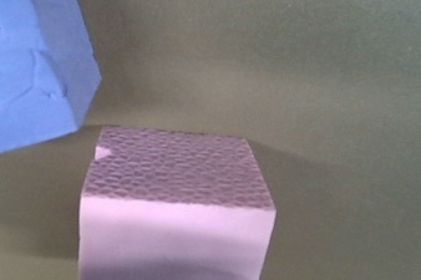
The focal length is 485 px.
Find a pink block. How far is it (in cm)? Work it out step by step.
Pixel: (175, 243)
Edges: (79, 235), (267, 250)
Size in pixels = √((267 − 79)² + (250 − 235)²) = 189 px
Real size ≈ 5.9 cm
Depth = focal length × real size ÷ size in pixels = 485 × 5.9 ÷ 189 = 15.1 cm
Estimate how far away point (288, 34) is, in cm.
18.3
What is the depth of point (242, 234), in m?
0.149
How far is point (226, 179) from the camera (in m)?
0.163
